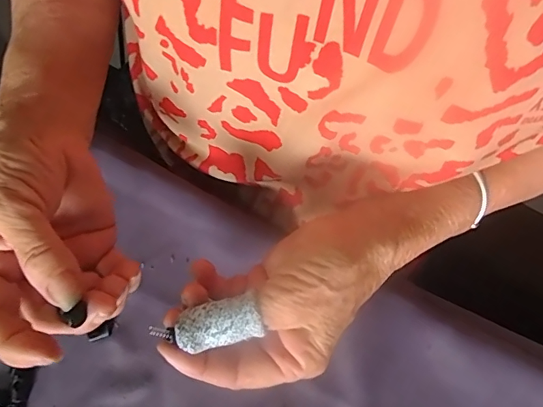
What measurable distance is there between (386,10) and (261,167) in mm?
141

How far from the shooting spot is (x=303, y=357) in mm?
236

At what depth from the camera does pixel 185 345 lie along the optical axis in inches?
8.78

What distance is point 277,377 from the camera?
23.7 cm

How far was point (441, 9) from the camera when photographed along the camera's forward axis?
0.19 meters

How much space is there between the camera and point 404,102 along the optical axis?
0.710ft

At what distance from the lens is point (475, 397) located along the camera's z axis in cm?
30.3

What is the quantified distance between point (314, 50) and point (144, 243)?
0.583 feet

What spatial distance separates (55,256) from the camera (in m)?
0.21

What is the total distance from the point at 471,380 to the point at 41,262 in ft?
0.90

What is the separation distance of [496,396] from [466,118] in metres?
0.20

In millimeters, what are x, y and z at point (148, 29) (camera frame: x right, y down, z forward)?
(-64, -89, 236)

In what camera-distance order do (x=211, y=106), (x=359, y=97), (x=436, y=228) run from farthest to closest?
(x=211, y=106)
(x=436, y=228)
(x=359, y=97)

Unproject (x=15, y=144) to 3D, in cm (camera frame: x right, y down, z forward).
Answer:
(-13.2, -3.0, 23.0)

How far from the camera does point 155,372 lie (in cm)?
29.2

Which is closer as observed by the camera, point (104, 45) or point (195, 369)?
point (195, 369)

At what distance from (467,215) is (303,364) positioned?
4.93 inches

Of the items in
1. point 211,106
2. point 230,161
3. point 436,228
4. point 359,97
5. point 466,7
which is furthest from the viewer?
point 230,161

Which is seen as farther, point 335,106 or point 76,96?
point 76,96

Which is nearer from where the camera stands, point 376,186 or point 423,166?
point 423,166

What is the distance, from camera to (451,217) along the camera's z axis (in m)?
0.26

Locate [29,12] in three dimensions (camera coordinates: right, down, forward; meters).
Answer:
(-0.149, -0.117, 0.278)

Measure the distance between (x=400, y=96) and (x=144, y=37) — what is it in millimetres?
135
